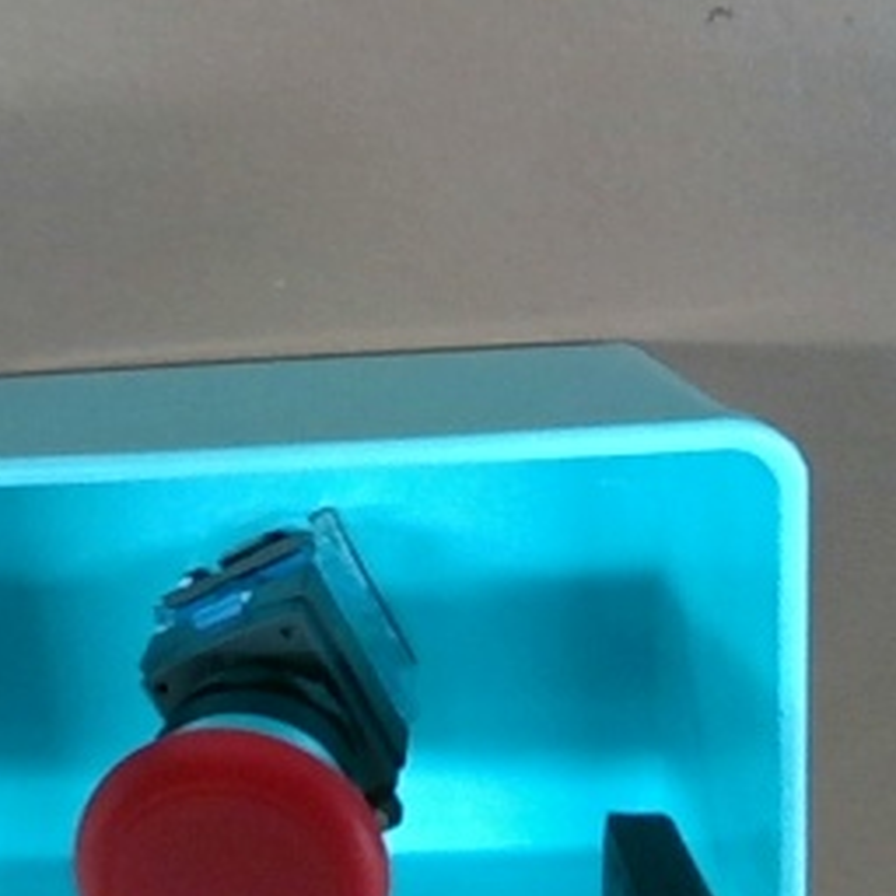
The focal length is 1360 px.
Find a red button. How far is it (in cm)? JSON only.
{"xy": [232, 880], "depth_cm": 15.7}
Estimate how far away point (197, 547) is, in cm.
23.0
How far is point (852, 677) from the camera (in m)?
0.23
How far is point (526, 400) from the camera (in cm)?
17.3
